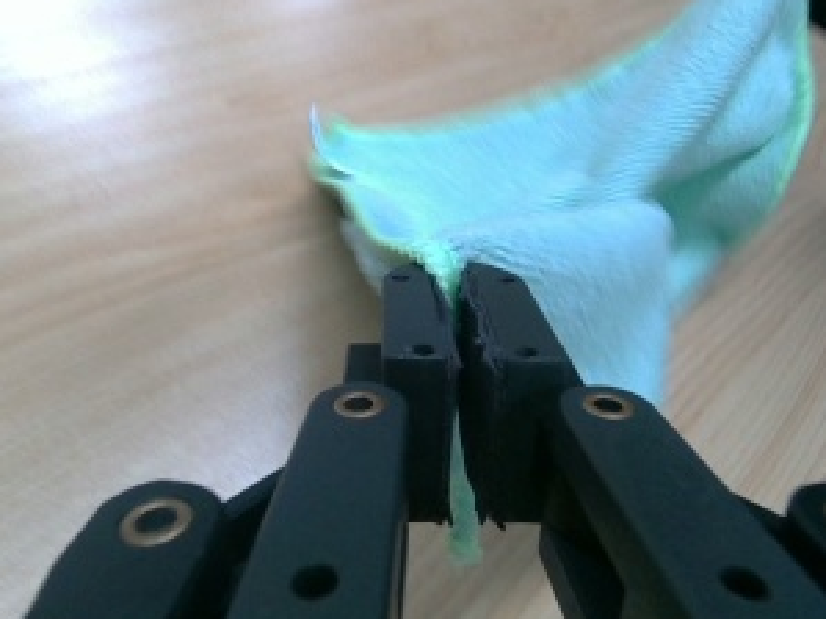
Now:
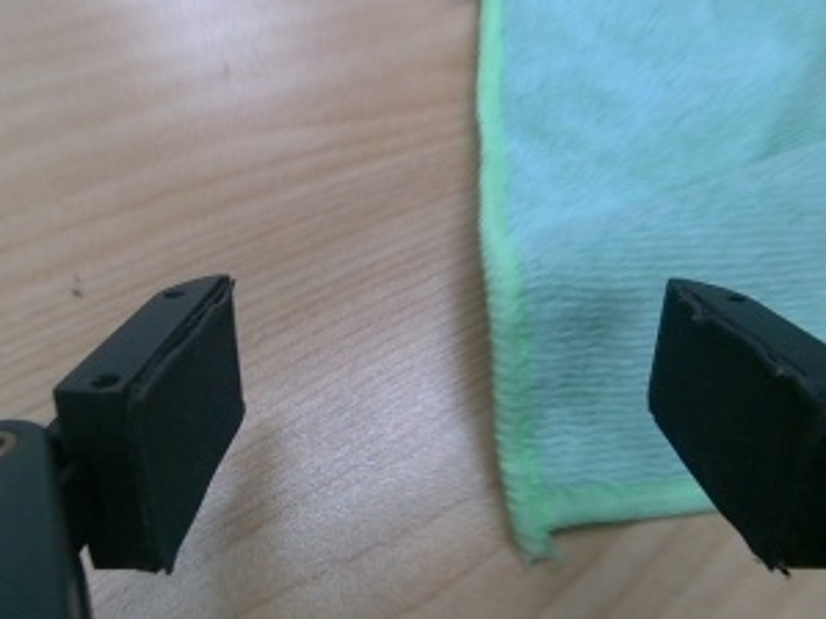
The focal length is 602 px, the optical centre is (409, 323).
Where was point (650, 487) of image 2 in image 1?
hidden
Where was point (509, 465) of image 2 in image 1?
hidden
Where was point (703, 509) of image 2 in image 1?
hidden
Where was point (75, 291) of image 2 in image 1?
out of view
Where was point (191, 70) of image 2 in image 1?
[45, 204]
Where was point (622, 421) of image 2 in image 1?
hidden
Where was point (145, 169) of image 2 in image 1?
[8, 290]
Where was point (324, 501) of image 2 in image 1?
hidden
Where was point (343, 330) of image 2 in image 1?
[176, 406]
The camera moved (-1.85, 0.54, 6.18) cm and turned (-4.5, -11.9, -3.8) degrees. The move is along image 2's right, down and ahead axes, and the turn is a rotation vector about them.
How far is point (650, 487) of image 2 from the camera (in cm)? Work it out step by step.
In image 1: hidden, so can't triangulate
Estimated depth ≈ 12.8 cm
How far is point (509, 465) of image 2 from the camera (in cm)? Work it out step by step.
In image 1: hidden, so can't triangulate
Estimated depth ≈ 12.8 cm
